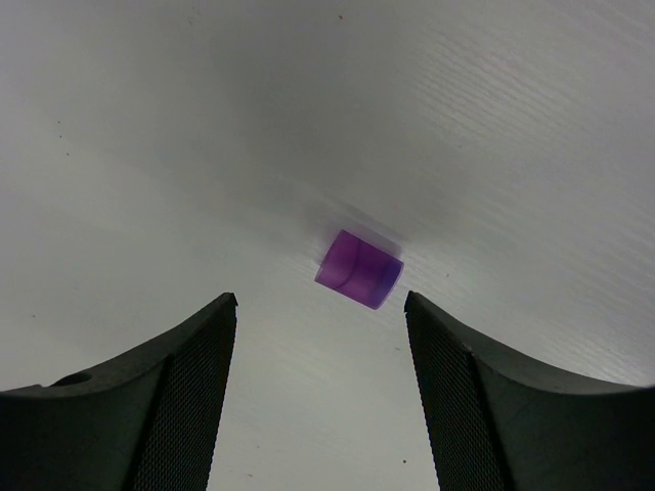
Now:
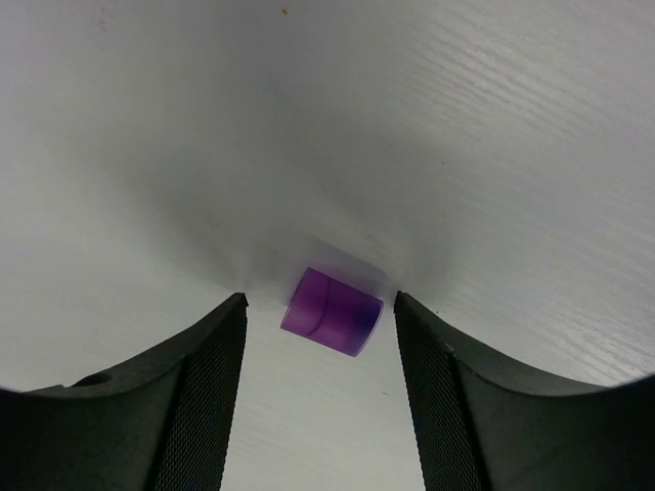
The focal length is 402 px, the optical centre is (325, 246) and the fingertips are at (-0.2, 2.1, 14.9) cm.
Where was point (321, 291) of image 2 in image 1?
[352, 250]
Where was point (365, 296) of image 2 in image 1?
[389, 257]
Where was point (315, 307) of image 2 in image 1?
[346, 264]
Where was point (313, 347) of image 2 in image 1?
[341, 298]
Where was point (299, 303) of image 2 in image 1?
[332, 260]
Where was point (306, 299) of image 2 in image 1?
[338, 257]
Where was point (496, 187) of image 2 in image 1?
[504, 169]
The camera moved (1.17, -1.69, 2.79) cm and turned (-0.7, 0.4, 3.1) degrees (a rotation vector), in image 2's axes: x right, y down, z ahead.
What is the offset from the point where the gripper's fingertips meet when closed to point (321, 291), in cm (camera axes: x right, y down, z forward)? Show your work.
Match in image 1: (352, 250)
Lens distortion: small
Without the rotation = (352, 250) rotated by (0.7, -0.4, -3.1) degrees = (349, 244)
Disparity in y = 244 - 291 = -47 px
Pixels from centre = 244 - 246 = -2 px
Depth = (focal length * move down - pixels from centre * move ahead) / disparity = (402 * (-1.69) - (-2) * 2.79) / (-47) = (-679.38 - (-5.58)) / (-47) = -673.8 / (-47) = 14.3 cm
Right of the camera = (x - centre x) * depth / focal length = (321 - 325) * 14.3 / 402 = -0.1 cm
Down from the camera = (y - centre y) * depth / focal length = (291 - 246) * 14.3 / 402 = 1.6 cm
From the fingertips = (right, down, depth) - fingertips = (-0.1, 1.6, 14.3) - (-0.2, 2.1, 14.9) = (0.1, -0.5, -0.6) cm
Would closing now pinch that exact spot? yes
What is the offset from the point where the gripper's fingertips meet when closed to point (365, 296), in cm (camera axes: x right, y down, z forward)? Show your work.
Match in image 1: (389, 257)
Lens distortion: small
Without the rotation = (389, 257) rotated by (0.7, -0.4, -3.1) degrees = (386, 249)
Disparity in y = 249 - 296 = -47 px
Pixels from centre = 249 - 246 = 3 px
Depth = (focal length * move down - pixels from centre * move ahead) / disparity = (402 * (-1.69) - 3 * 2.79) / (-47) = (-679.38 - 8.37) / (-47) = -687.75 / (-47) = 14.6 cm
Right of the camera = (x - centre x) * depth / focal length = (365 - 325) * 14.6 / 402 = 1.5 cm
Down from the camera = (y - centre y) * depth / focal length = (296 - 246) * 14.6 / 402 = 1.8 cm
From the fingertips = (right, down, depth) - fingertips = (1.5, 1.8, 14.6) - (-0.2, 2.1, 14.9) = (1.7, -0.3, -0.3) cm
Would closing now pinch that exact spot? yes
